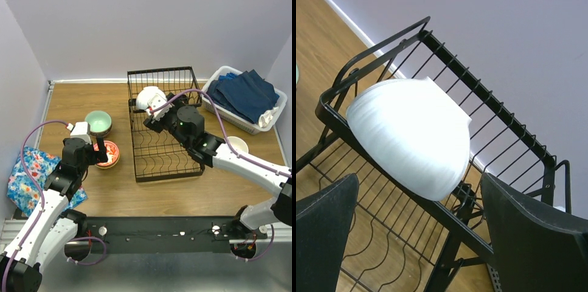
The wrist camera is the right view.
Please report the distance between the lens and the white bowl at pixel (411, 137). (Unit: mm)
around 167 millimetres
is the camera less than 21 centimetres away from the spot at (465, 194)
no
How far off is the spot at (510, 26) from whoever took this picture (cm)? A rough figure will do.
around 47 centimetres
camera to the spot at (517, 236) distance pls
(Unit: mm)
around 88 millimetres
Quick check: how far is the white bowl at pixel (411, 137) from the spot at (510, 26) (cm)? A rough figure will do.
around 41 centimetres
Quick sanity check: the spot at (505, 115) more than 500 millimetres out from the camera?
no
